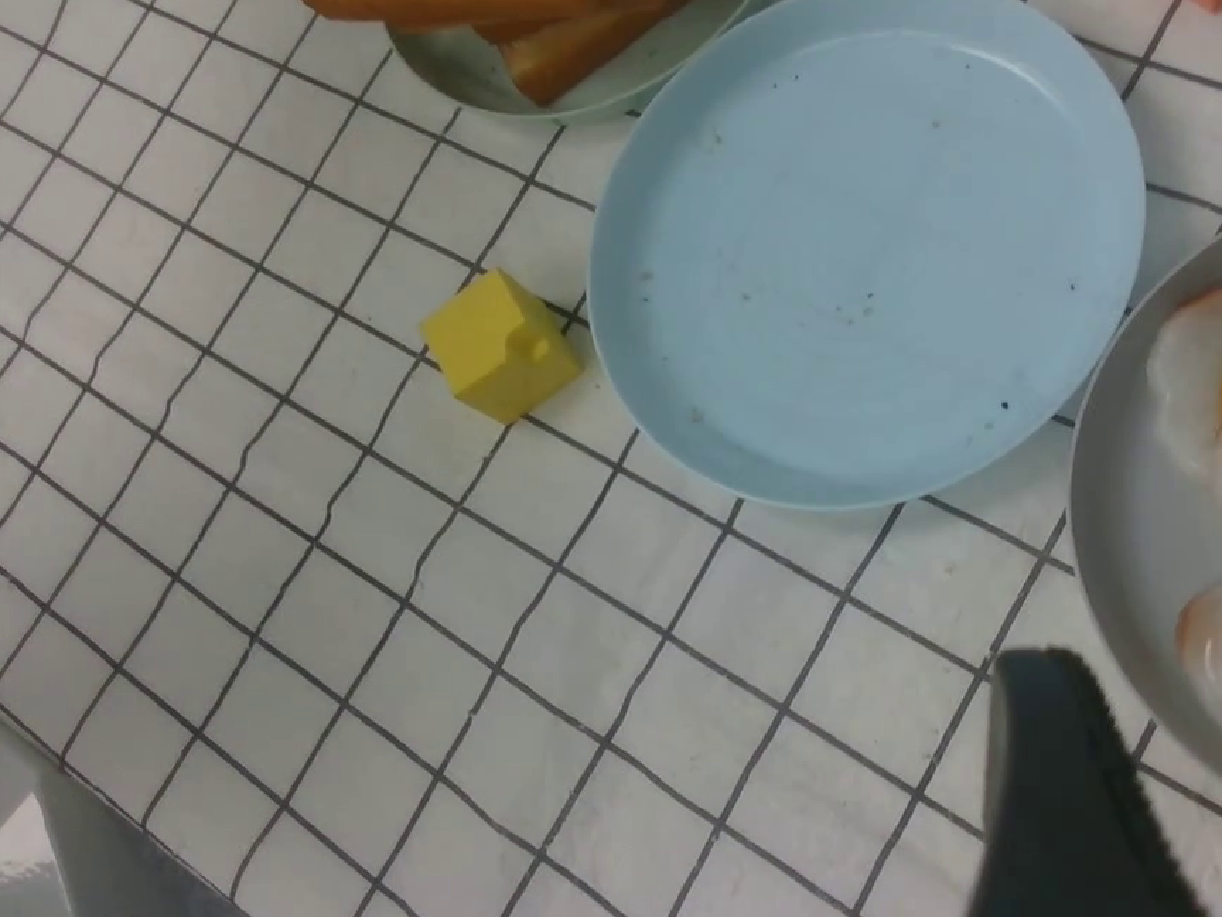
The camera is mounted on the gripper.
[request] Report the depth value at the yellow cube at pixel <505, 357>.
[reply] Approximately 0.434 m.
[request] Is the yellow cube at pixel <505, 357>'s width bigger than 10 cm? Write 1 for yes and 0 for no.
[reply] 0
